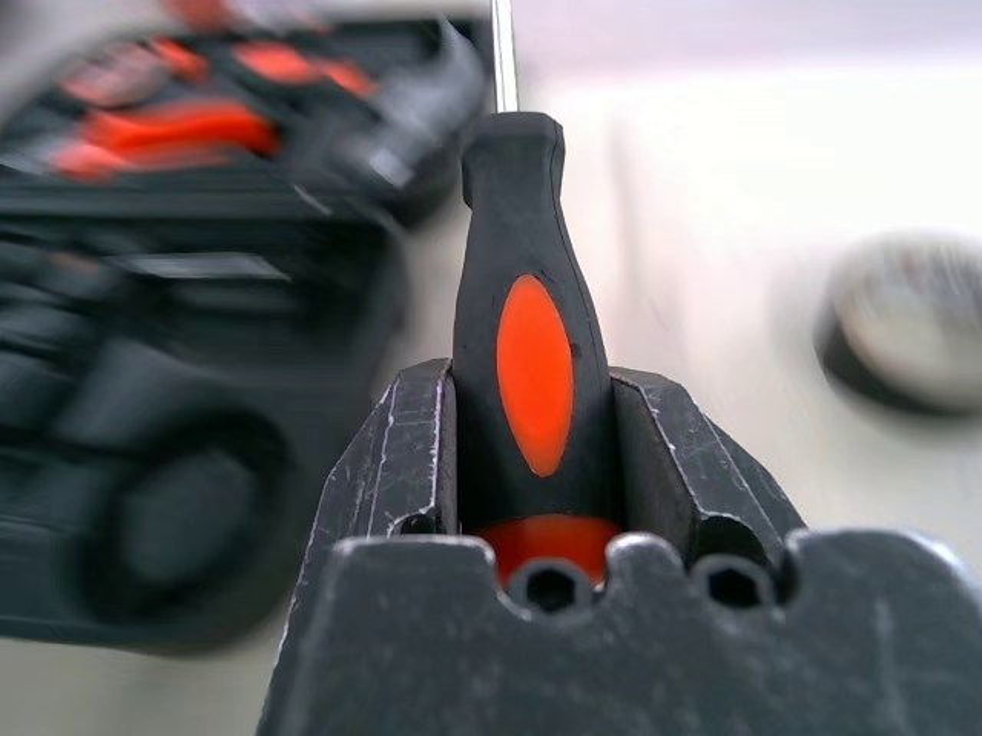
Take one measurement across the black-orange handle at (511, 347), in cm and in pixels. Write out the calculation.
True span ≈ 2.1 cm
Opposite edges: (455, 350), (602, 344)
Span in pixels = √((602 − 455)² + (350 − 344)²) = 147 px
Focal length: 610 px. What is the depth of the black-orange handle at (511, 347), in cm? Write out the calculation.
Distance = focal length × true span ÷ span in pixels = 610 × 2.1 ÷ 147 = 8.7 cm
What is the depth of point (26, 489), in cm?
16.4
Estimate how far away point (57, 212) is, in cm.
22.9
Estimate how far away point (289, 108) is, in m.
0.25
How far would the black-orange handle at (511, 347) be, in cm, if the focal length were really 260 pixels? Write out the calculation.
Distance = focal length × true span ÷ span in pixels = 260 × 2.1 ÷ 147 = 3.7 cm
